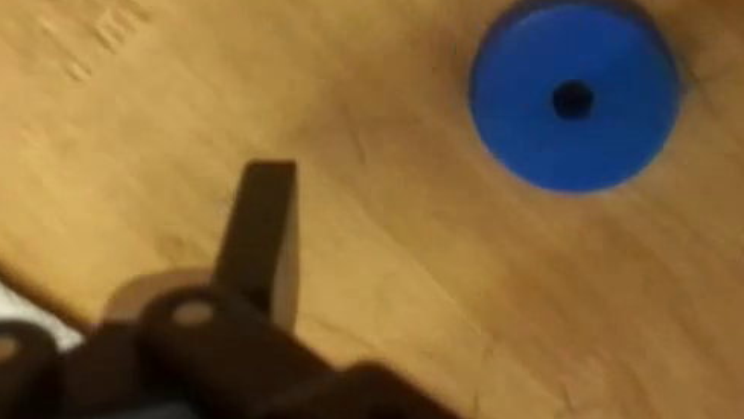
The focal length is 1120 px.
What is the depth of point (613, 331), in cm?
22.4
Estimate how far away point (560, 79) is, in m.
0.200
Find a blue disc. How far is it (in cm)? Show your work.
Position in the image: (575, 75)
Endpoints: (500, 16), (647, 162)
Apparent size = √((647 - 500)² + (162 - 16)²) = 207 px
Actual size ≈ 3.8 cm
Depth = focal length × actual size / apparent size = 1120 × 3.8 / 207 = 20.6 cm
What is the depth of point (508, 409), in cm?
23.2
